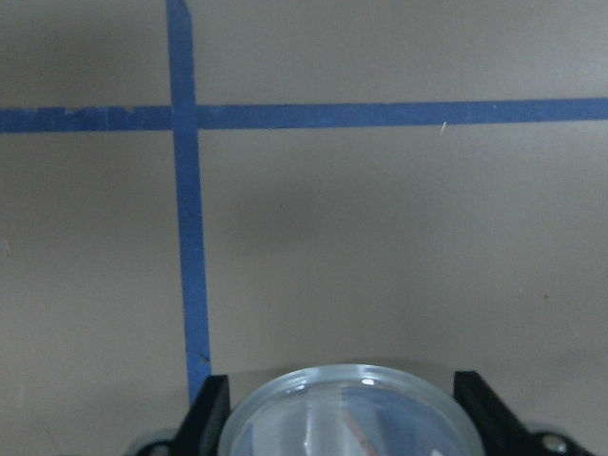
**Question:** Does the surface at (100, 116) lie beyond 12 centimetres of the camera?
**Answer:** Yes.

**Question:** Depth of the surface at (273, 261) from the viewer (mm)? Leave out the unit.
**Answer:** 193

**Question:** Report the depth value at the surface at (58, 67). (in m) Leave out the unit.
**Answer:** 0.182

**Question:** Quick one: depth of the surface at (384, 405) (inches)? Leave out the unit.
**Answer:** 9.4

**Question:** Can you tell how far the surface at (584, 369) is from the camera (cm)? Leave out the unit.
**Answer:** 21.1

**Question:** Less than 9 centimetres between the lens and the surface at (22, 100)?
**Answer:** No.

